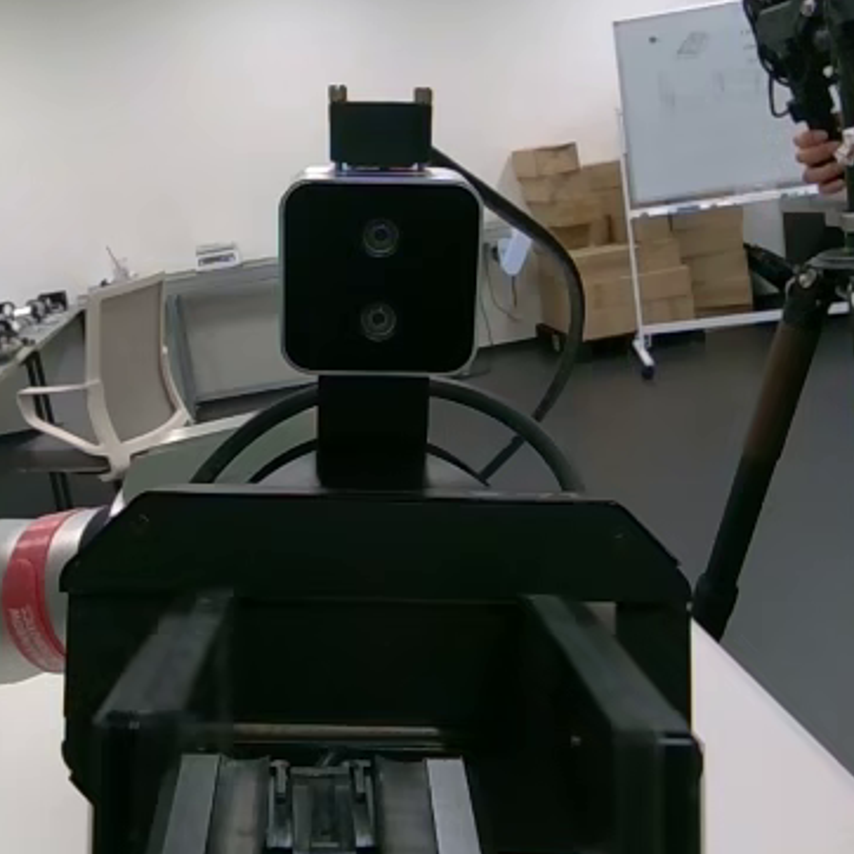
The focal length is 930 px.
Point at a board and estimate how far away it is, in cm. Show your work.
Position in the image: (694, 104)
Edge pixels: (692, 8), (716, 195)
Size in pixels = √((716 - 692)² + (195 - 8)²) = 189 px
Real size ≈ 91.9 cm
Distance from the camera = focal length · real size / size in pixels = 930 · 91.9 / 189 = 452.2 cm
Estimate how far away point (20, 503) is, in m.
3.840
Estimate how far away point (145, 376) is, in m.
3.001
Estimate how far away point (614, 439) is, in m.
3.791
